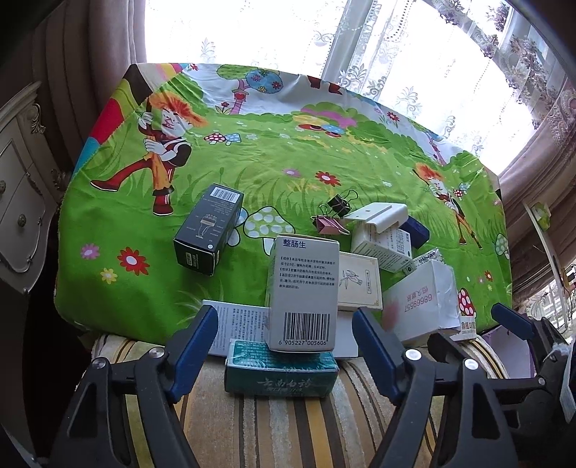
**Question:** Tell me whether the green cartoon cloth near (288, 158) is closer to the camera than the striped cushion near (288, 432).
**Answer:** No.

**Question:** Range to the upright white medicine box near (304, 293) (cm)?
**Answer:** Around 13 cm.

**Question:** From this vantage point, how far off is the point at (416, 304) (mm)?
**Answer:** Around 171 mm.

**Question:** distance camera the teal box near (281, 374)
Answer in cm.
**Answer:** Around 12 cm.

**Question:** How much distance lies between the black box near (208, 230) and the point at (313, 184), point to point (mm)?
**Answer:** Around 190 mm.

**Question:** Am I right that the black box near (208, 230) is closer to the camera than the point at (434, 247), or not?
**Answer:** Yes.

